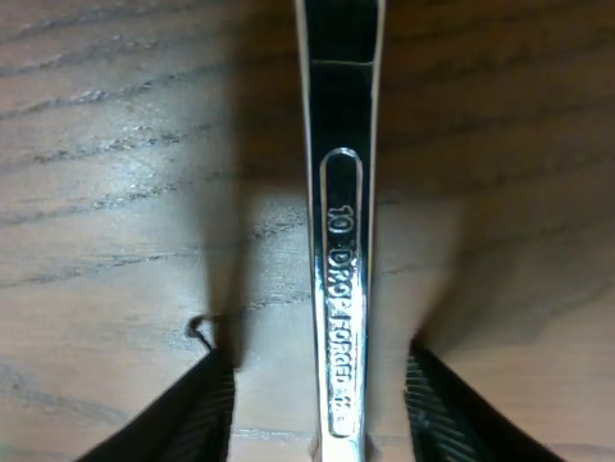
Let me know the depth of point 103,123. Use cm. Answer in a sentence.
From the lens, point 103,123 is about 6.4cm away.
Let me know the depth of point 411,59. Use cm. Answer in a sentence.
From the lens, point 411,59 is about 5.6cm away.
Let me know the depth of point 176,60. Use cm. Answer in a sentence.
From the lens, point 176,60 is about 5.7cm away.
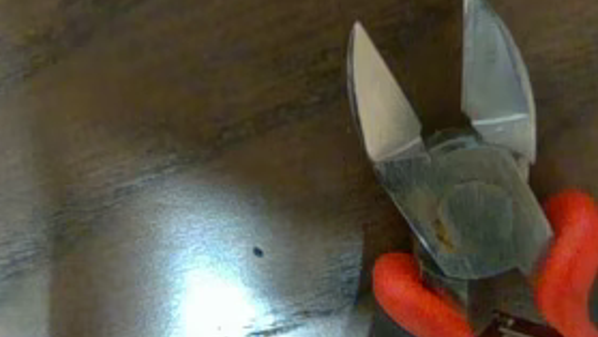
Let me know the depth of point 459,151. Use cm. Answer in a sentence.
From the lens, point 459,151 is about 7.1cm away.
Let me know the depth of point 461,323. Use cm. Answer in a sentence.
From the lens, point 461,323 is about 7.5cm away.
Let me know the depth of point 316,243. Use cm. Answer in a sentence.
From the lens, point 316,243 is about 8.4cm away.
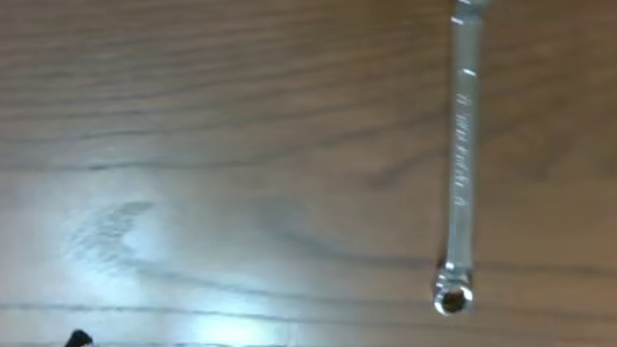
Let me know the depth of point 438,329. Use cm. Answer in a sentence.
From the lens, point 438,329 is about 26.5cm away.
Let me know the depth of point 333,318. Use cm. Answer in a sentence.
From the lens, point 333,318 is about 26.2cm away.
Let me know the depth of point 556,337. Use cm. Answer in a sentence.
From the lens, point 556,337 is about 26.8cm away.
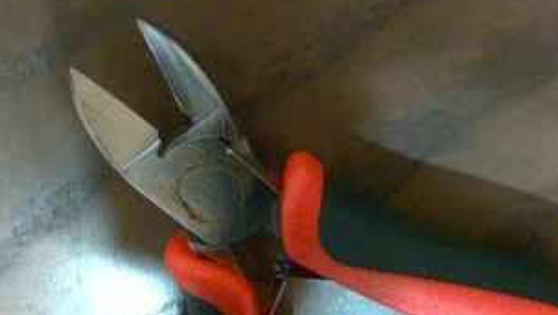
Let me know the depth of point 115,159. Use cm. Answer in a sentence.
From the lens, point 115,159 is about 8.2cm away.
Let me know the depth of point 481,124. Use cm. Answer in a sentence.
From the lens, point 481,124 is about 8.2cm away.
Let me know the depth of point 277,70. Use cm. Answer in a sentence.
From the lens, point 277,70 is about 7.9cm away.
